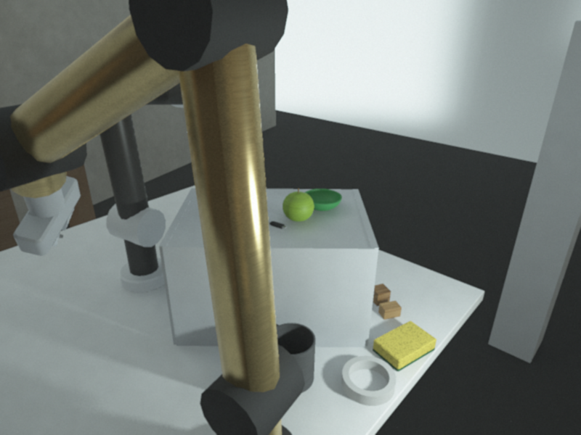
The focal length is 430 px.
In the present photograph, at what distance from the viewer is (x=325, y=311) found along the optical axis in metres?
0.877

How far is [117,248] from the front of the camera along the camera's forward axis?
128.6 cm

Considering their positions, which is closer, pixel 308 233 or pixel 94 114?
pixel 94 114

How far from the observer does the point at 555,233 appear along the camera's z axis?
1777mm

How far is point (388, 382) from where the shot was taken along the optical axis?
2.710 ft

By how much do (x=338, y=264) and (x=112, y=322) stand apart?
542 millimetres

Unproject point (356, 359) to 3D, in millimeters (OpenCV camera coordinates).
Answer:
(131, 281, 853)

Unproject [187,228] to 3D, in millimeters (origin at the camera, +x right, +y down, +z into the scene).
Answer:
(-209, 23, 881)

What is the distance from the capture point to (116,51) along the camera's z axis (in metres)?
0.423

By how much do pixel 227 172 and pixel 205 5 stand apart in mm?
153

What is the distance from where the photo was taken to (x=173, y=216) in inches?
58.32

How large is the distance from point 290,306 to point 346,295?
116 mm

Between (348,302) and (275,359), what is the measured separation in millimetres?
334

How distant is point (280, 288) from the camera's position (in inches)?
33.56

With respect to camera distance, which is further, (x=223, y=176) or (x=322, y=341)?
(x=322, y=341)

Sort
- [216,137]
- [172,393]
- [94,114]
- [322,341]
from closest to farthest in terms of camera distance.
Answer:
[216,137] < [94,114] < [172,393] < [322,341]

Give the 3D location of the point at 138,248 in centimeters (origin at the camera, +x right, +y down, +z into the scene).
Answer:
(-37.2, 7.5, 105.9)

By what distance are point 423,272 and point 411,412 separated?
35.85 inches

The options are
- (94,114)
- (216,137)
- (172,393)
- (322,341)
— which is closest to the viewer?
(216,137)

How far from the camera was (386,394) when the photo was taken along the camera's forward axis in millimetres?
779

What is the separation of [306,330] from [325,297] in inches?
3.01

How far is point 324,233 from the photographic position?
0.867 meters
